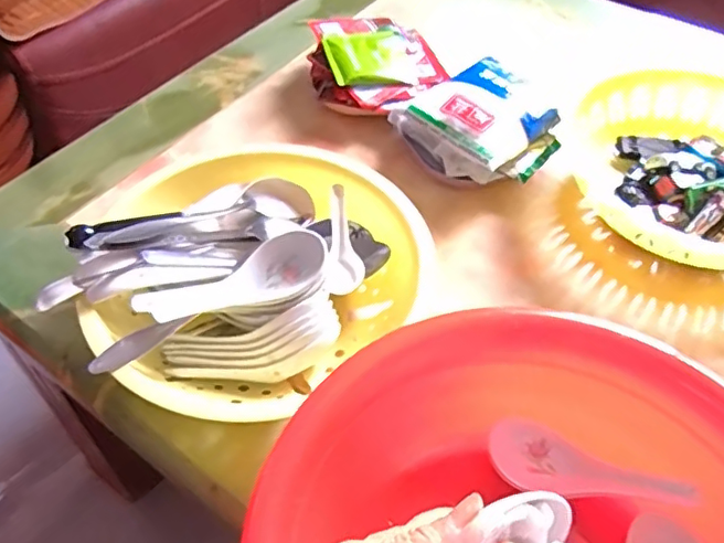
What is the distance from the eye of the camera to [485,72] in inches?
24.36

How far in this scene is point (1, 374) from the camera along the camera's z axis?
1.00m

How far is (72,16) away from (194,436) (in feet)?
2.63

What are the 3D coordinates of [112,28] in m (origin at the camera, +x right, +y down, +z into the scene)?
(-0.407, -0.396, 1.004)

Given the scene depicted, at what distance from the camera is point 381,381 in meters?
0.38

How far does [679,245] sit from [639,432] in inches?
7.39

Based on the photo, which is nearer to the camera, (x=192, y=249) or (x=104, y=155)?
(x=192, y=249)

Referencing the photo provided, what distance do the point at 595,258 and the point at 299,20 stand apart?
478 mm

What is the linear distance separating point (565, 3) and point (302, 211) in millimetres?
528

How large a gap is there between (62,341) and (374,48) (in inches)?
16.98

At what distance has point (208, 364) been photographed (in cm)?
44.5

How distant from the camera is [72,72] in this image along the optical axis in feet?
3.20

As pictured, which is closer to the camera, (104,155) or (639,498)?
(639,498)

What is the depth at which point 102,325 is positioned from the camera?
1.423 ft

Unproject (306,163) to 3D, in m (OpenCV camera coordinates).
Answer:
(-0.048, -0.092, 0.539)

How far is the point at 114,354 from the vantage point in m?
0.40

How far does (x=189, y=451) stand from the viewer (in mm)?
440

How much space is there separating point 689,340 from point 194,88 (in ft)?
1.82

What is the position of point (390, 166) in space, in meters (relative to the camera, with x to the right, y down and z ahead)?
(0.027, -0.104, 0.623)

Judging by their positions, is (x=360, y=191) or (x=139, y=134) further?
(x=139, y=134)

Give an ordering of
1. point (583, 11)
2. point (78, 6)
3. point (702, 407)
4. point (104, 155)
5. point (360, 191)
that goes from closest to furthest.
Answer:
point (702, 407), point (360, 191), point (104, 155), point (583, 11), point (78, 6)

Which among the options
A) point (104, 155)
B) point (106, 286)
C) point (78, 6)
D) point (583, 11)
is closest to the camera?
point (106, 286)

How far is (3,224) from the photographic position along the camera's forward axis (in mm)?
560
